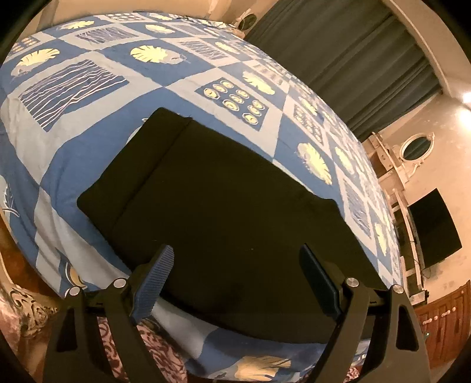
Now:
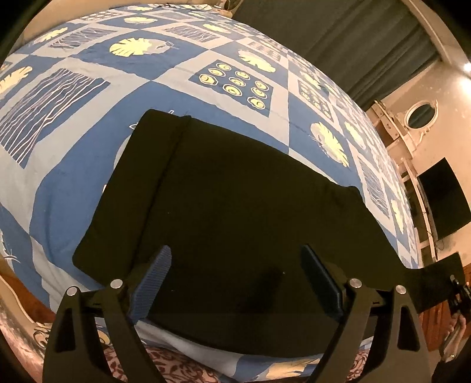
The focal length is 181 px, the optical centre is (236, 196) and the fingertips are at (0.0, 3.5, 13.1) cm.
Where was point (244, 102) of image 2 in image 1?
[240, 116]
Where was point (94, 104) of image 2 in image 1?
[114, 96]
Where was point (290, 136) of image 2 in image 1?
[276, 149]
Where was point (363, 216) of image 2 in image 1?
[338, 227]
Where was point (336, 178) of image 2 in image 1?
[314, 190]
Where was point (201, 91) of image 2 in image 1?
[204, 102]
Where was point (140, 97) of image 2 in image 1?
[153, 98]
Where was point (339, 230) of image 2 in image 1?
[311, 233]
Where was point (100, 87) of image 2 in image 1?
[120, 83]
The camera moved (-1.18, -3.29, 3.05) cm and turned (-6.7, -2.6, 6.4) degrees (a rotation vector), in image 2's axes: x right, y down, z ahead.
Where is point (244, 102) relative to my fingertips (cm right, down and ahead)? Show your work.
In image 1: (240, 116)
Lens distortion: too large to triangulate
Depth by eye ~ 26.1 cm
Right of the camera ~ 1.4 cm
Down from the camera ~ -15.2 cm
Offset = (right, down, depth) - fingertips = (1.4, -15.2, 26.1) - (0.0, 3.5, 13.1) = (1.4, -18.7, 13.0) cm
Is that point where the fingertips would close? no
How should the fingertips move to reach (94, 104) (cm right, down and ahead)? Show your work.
In image 1: (114, 96)
Lens distortion: noticeable, but triangulation still works here
Corrected for the turn = (114, 96) rotated by (6.7, 2.6, -6.4) degrees = (106, 85)
Parallax in y = 85 - 104 = -19 px
Pixels from centre = 85 - 196 = -111 px
Depth = (focal length * move down - pixels from centre * move ahead) / parallax = (181 * (-3.29) - (-111) * 3.05) / (-19) = (-595.49 - (-338.55)) / (-19) = -256.94 / (-19) = 13.5 cm
Right of the camera ~ -16.0 cm
Down from the camera ~ -10.4 cm
Offset = (right, down, depth) - fingertips = (-16.0, -10.4, 13.5) - (0.0, 3.5, 13.1) = (-16.0, -13.9, 0.4) cm
Is that point where the fingertips would close? no
